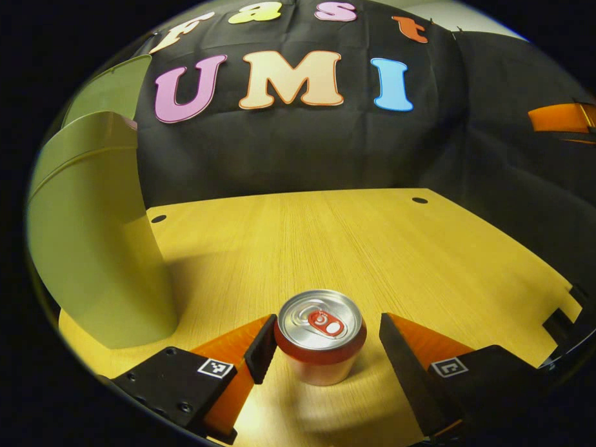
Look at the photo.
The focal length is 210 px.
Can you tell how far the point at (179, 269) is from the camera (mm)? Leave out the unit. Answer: 324
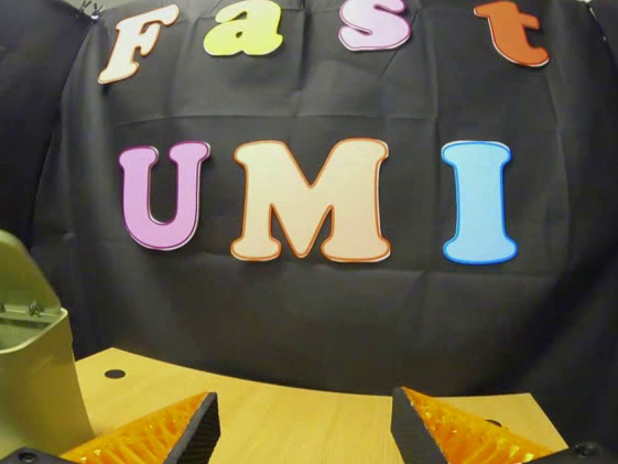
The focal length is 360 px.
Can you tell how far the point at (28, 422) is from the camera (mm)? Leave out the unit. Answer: 241
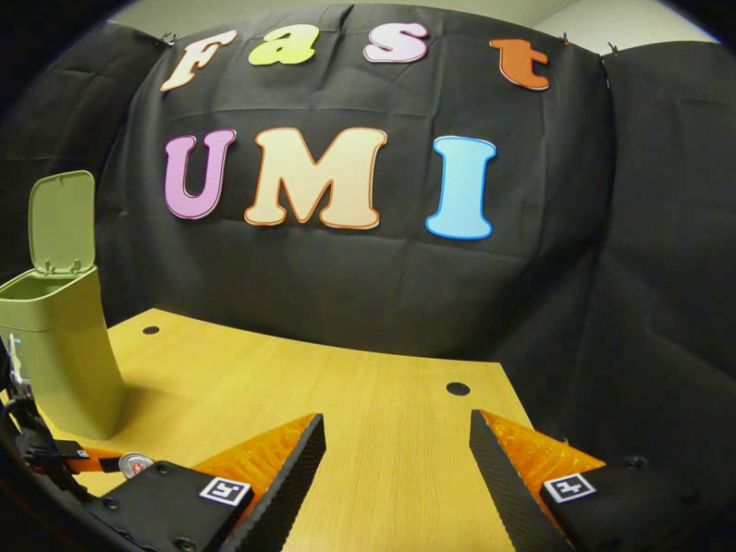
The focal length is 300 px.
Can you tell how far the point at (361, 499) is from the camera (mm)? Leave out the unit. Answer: 271
